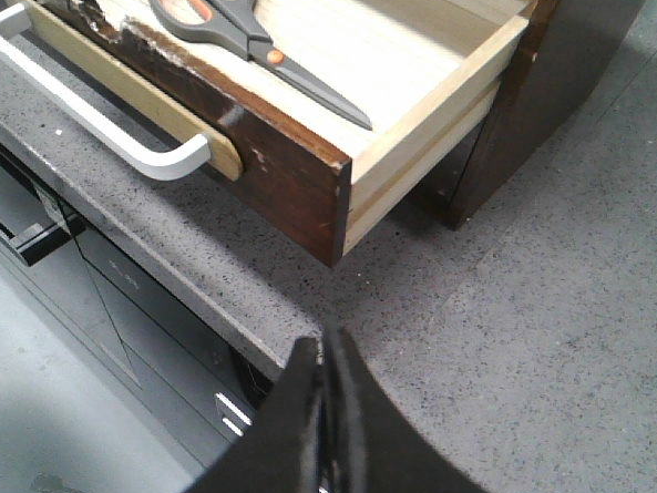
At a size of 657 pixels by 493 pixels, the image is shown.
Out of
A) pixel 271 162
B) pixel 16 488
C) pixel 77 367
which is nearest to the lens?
pixel 271 162

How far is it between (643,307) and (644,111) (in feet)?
0.789

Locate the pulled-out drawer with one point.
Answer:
[287,174]

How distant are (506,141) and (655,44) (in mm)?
381

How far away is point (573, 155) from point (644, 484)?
28.0 centimetres

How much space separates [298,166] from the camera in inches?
8.96

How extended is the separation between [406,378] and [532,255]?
149 millimetres

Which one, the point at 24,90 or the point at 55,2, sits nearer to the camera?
the point at 55,2

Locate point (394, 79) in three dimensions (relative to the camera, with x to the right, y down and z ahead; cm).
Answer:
(4.3, -10.7, 34.8)

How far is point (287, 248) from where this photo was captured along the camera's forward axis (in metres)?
0.407

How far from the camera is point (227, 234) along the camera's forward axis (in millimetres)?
410

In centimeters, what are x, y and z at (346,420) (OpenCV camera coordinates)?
(0.3, 2.5, 8.1)

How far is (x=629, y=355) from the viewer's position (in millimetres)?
384

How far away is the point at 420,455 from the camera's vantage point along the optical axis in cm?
7.2

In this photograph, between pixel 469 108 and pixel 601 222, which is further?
pixel 601 222

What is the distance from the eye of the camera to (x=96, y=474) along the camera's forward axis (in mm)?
1102

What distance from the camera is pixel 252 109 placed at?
0.228 metres

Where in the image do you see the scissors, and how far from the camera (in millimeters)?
[255, 40], 355 millimeters

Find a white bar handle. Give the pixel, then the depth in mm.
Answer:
(81, 112), 273 mm

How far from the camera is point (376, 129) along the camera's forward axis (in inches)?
12.68
